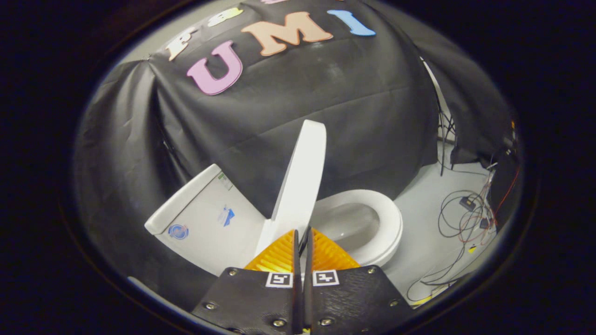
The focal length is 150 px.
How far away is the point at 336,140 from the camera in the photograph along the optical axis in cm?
70.5

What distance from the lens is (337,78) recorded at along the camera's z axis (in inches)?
22.11

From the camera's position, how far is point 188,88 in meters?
0.57

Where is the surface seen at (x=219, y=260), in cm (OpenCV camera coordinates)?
(-22.2, 26.7, 30.0)

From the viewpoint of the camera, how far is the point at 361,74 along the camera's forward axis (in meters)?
0.53

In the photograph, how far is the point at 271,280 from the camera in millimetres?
61

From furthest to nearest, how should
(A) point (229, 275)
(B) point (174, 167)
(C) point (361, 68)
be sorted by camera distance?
(B) point (174, 167)
(C) point (361, 68)
(A) point (229, 275)

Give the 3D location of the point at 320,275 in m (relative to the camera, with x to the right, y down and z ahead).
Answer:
(0.010, 0.065, 0.067)

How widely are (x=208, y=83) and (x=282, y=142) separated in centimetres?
59.7

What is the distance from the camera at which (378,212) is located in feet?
1.24

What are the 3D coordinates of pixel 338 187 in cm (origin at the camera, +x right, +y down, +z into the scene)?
(20.1, 8.7, 82.5)

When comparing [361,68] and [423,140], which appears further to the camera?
[423,140]

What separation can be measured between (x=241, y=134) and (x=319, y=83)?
0.48 meters

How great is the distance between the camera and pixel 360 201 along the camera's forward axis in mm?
447

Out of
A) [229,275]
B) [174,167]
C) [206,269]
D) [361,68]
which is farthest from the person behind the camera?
[174,167]

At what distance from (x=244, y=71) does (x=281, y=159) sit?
573mm

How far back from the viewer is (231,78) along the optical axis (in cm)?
56.9

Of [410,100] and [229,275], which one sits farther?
[410,100]

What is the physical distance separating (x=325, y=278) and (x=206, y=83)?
97.8 cm

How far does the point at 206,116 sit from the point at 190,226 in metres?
0.69

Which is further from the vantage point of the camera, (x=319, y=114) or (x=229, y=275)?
(x=319, y=114)

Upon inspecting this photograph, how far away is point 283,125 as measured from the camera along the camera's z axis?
68.7cm

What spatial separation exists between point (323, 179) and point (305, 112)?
40.3 centimetres
